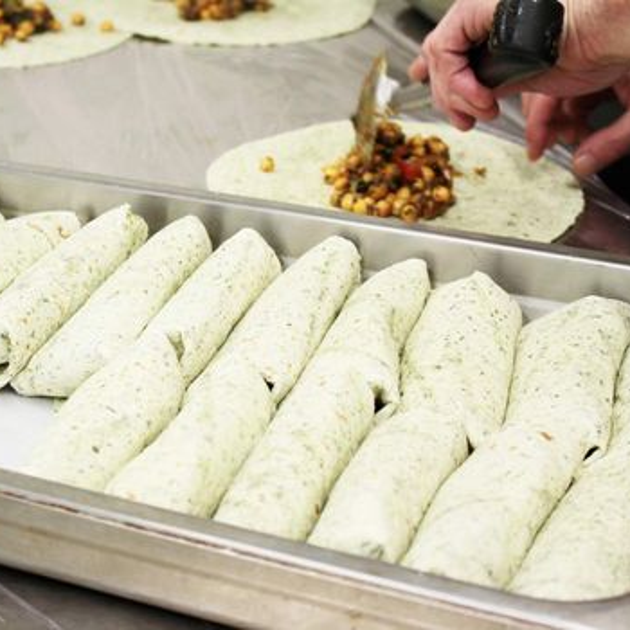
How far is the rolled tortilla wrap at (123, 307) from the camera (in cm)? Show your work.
Edge pixels: (203, 223), (29, 396)
Physical size ≈ 13.7 cm
Apparent size = sqrt((203 - 29)^2 + (396 - 223)^2) = 245 px
Focal length ≈ 1690 px
Depth = focal length * physical size / apparent size = 1690 * 13.7 / 245 = 94.5 cm
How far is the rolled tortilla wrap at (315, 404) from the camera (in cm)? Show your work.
Edge pixels: (424, 262), (252, 530)
Physical size ≈ 16.2 cm
Apparent size = sqrt((424 - 252)^2 + (530 - 262)^2) = 318 px
Depth = focal length * physical size / apparent size = 1690 * 16.2 / 318 = 86.1 cm
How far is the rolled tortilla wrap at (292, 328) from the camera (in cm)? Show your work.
Edge pixels: (204, 373), (352, 242)
Physical size ≈ 11.0 cm
Apparent size = sqrt((352 - 204)^2 + (373 - 242)^2) = 198 px
Depth = focal length * physical size / apparent size = 1690 * 11.0 / 198 = 93.9 cm
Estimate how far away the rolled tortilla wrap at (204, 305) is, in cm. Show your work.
Edge pixels: (267, 241), (174, 349)
Physical size ≈ 8.0 cm
Apparent size = sqrt((267 - 174)^2 + (349 - 241)^2) = 143 px
Depth = focal length * physical size / apparent size = 1690 * 8.0 / 143 = 94.5 cm
